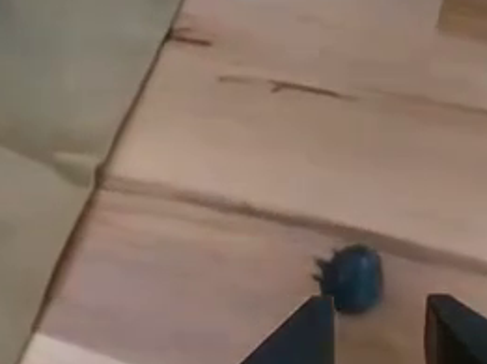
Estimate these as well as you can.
- the small dark blue berry width across: 16 mm
